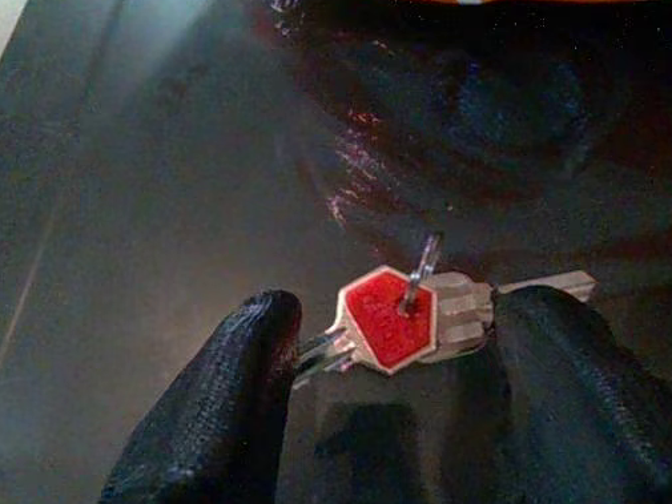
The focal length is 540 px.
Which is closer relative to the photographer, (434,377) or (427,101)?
(434,377)

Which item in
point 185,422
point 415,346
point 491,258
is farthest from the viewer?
point 491,258

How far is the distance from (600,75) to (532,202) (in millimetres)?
51

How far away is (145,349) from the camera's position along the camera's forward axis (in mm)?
148

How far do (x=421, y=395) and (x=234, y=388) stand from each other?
7.3 cm

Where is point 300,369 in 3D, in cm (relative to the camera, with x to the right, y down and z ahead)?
(-0.8, 2.6, 11.8)

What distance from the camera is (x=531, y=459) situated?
0.081 metres

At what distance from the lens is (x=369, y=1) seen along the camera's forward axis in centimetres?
19.6

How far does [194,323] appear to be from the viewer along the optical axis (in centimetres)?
14.9

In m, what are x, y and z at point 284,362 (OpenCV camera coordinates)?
(-0.008, 0.017, 0.085)

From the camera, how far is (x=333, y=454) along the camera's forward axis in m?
0.129

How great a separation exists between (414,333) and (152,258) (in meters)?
0.087

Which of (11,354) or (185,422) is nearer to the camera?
(185,422)

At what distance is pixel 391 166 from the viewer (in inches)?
6.51

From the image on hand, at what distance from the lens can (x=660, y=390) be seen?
2.57 inches

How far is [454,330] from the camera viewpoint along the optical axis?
0.121 metres

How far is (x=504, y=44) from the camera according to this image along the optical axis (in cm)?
17.7

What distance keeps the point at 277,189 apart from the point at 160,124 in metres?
0.051

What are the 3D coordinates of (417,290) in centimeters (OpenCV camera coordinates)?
(1.8, 0.9, 12.0)

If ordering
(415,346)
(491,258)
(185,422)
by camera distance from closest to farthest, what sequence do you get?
(185,422), (415,346), (491,258)

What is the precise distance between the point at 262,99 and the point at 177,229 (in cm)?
5.4

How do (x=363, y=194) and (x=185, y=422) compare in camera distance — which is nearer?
(x=185, y=422)

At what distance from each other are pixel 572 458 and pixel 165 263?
123 millimetres
